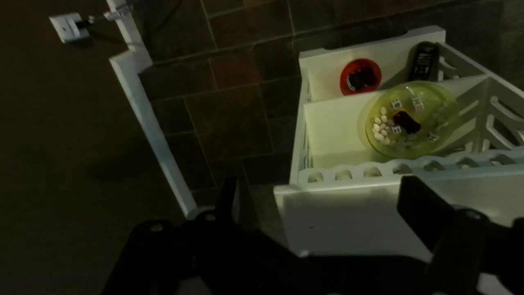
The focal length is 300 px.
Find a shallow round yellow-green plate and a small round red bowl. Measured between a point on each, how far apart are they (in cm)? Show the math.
Shallow round yellow-green plate: at (434, 92), depth ≈ 60.3 cm
Small round red bowl: at (362, 62), depth ≈ 88.1 cm
Difference in the image plane ≈ 15.2 cm
Depth difference = 88.1 − 60.3 = 27.8 cm
Straight-line distance = √(difference in the image plane² + depth difference²) = √(15.2² + 27.8²) = 31.7 cm
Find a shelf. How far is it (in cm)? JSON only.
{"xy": [348, 223], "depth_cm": 40.7}
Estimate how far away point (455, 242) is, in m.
0.092
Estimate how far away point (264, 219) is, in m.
1.502
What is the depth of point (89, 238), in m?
0.936
